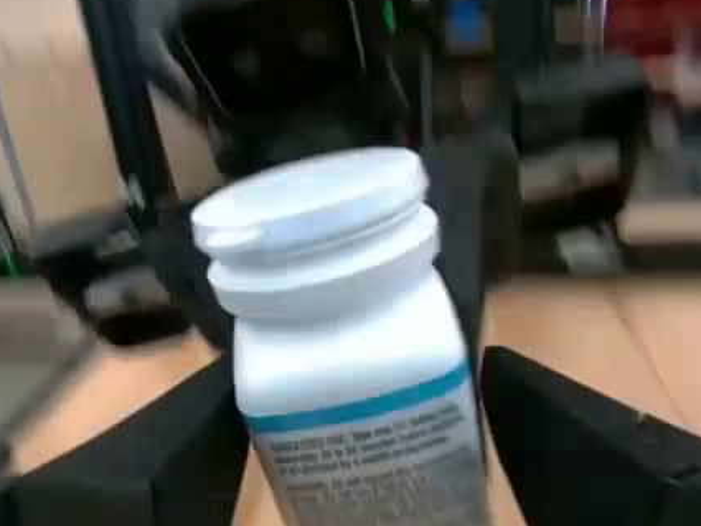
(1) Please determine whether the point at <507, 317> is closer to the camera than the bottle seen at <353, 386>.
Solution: no
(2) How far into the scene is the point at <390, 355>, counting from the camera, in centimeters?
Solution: 7.6 cm
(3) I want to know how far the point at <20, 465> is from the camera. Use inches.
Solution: 12.4 in
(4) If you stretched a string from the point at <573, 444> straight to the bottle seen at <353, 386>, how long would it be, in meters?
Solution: 0.032 m
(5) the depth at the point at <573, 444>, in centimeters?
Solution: 7.6 cm
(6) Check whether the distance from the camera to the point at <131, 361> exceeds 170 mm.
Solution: yes
